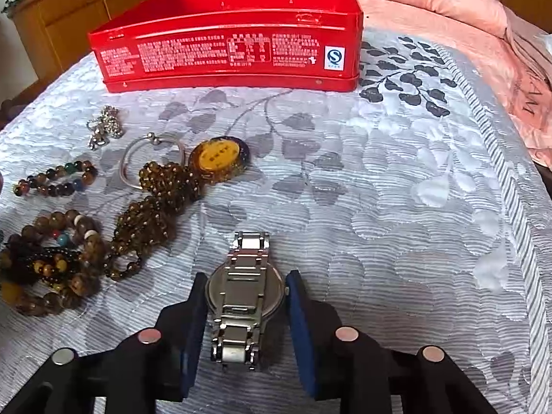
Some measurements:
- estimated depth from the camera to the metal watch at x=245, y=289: 11 cm
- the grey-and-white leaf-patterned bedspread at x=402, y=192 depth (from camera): 15 cm
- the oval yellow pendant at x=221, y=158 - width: 4 cm
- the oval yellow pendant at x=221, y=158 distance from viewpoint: 17 cm
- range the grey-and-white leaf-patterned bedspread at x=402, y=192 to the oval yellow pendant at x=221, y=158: 11 cm
